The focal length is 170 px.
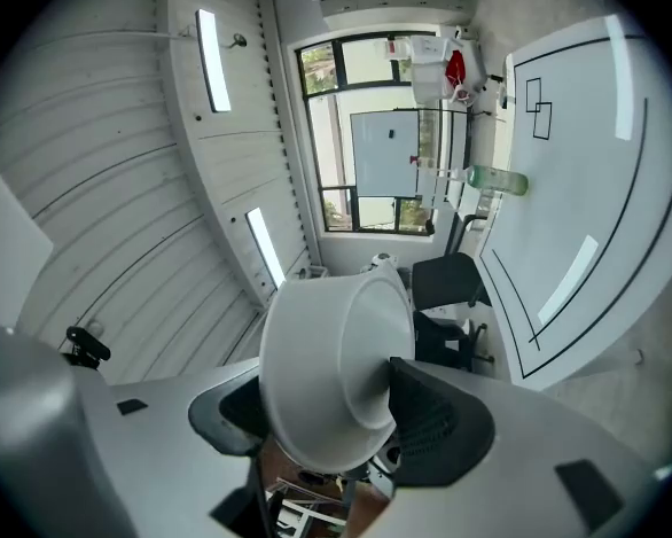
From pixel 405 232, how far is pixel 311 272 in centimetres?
226.2

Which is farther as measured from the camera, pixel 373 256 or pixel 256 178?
pixel 373 256

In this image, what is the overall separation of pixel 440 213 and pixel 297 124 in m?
2.830

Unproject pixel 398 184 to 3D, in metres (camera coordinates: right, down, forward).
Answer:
(0.897, -1.226, 2.291)

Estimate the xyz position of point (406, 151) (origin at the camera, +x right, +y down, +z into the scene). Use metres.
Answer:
(0.941, -1.571, 1.994)

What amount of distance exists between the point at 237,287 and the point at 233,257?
0.457m

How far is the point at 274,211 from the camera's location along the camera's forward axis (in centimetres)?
257.3

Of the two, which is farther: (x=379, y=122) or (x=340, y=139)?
(x=340, y=139)

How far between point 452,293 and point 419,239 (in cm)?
247.1

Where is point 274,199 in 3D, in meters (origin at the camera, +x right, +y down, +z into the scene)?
(-0.957, -1.105, 2.538)

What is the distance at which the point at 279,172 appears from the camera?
255.2 centimetres

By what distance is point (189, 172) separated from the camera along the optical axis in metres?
1.167

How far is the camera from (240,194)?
187.9cm

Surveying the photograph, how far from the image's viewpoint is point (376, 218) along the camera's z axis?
3.421 meters

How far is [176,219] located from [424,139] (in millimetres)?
3536

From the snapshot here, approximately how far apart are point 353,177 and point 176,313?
131.57 inches

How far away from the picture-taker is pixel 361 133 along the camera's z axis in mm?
2005

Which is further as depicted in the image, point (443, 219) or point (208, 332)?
point (443, 219)

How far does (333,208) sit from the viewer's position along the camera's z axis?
3.521m

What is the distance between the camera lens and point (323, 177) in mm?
3203

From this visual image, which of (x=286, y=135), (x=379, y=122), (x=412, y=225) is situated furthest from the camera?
(x=412, y=225)

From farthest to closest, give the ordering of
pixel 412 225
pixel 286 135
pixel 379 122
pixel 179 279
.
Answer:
pixel 412 225, pixel 286 135, pixel 379 122, pixel 179 279

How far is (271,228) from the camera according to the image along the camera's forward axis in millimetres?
2535
